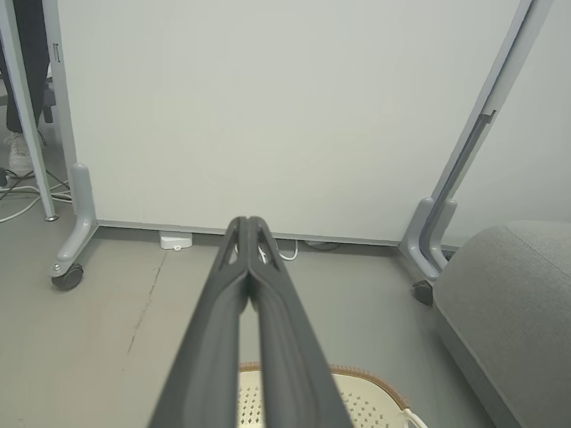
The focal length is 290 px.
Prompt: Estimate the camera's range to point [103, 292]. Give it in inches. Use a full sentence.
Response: The camera sees point [103, 292] at a depth of 25.9 inches.

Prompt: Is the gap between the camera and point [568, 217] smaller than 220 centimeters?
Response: yes

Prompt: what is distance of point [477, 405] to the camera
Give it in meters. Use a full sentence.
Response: The z-distance from the camera to point [477, 405] is 0.618 meters.

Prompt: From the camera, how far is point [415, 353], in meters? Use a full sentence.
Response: The distance between the lens and point [415, 353] is 0.703 meters.

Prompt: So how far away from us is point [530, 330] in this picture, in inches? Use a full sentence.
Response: The distance between the lens and point [530, 330] is 18.9 inches.

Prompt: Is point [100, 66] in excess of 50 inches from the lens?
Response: no

